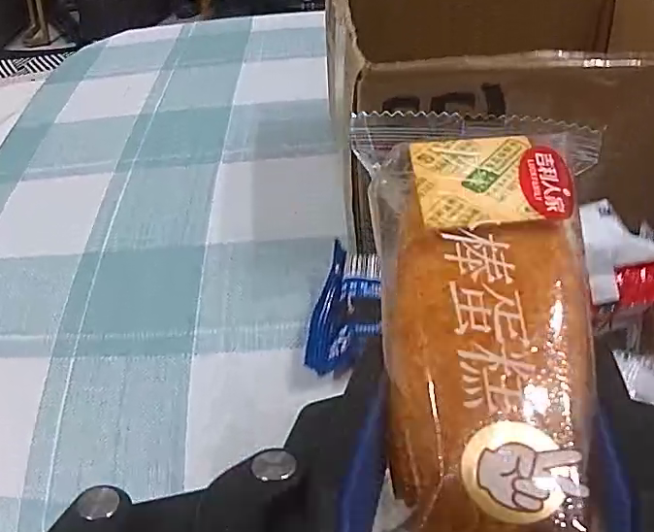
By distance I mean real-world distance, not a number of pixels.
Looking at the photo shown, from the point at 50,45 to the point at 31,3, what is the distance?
1.081 ft

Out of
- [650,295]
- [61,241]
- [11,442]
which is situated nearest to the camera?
[650,295]

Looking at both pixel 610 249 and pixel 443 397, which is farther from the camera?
pixel 610 249

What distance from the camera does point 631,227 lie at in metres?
0.383

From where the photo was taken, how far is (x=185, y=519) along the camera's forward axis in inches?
3.14

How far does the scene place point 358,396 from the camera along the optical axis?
10.1 centimetres

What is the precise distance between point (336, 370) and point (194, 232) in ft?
0.531

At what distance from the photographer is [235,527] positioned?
0.072 meters

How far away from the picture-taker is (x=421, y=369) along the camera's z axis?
10.0 centimetres

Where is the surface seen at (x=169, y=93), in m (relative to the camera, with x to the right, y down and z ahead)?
(-0.172, -0.172, 0.594)

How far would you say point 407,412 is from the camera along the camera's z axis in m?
0.099

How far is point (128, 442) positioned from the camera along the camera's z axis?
309mm

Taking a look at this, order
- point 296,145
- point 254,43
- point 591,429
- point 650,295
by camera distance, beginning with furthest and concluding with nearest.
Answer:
point 254,43
point 296,145
point 650,295
point 591,429

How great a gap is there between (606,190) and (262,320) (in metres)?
0.238

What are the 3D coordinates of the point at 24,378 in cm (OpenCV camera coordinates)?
(-19.6, 7.4, 34.1)

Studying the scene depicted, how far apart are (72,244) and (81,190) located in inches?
2.65

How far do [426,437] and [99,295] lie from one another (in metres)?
0.342

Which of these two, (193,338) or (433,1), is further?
(433,1)

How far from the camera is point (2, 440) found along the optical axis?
12.15 inches

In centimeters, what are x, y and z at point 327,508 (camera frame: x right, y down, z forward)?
(-0.1, 3.4, 7.9)

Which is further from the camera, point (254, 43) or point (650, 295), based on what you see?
point (254, 43)

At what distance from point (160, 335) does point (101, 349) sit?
0.041 meters

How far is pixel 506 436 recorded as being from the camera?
92 mm
